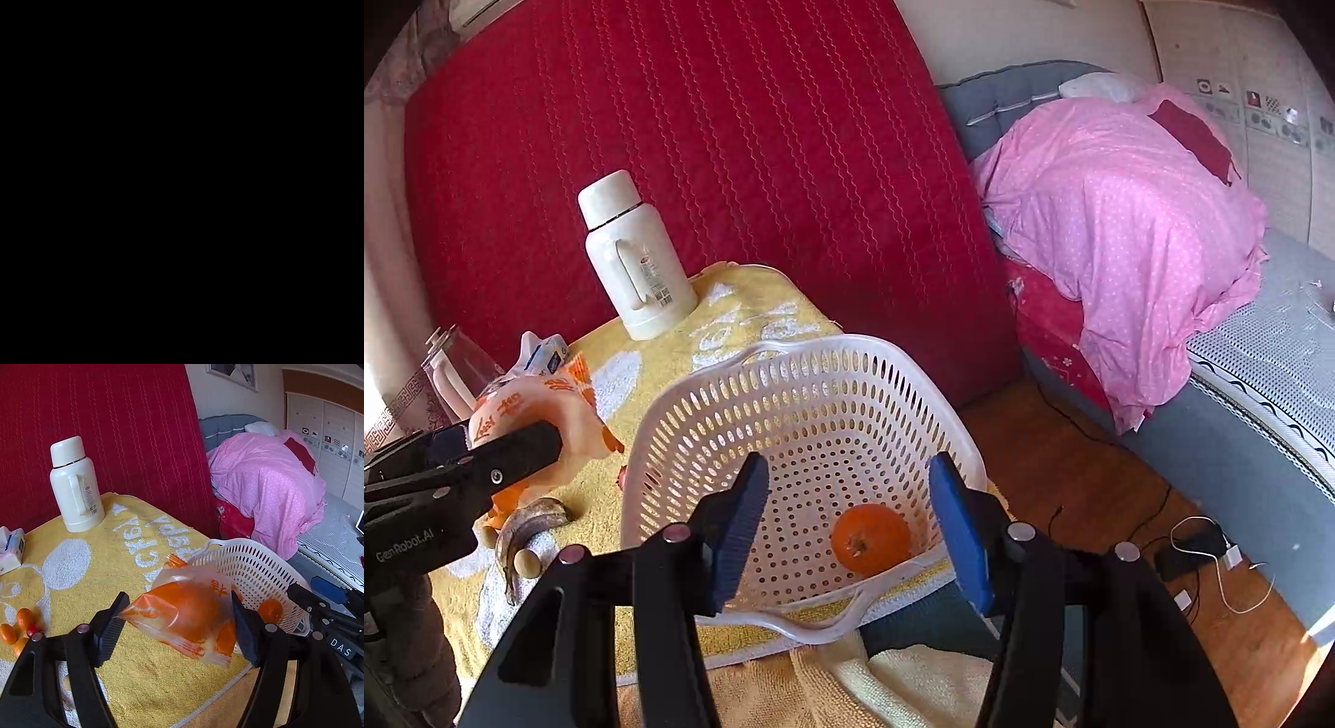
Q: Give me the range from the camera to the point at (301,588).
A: 13.9 cm
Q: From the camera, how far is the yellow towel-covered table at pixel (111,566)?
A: 31.1 cm
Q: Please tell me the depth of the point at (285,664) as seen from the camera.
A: 4.7 cm
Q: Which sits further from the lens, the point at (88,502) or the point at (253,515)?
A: the point at (253,515)
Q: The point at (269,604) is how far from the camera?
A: 21.6 cm
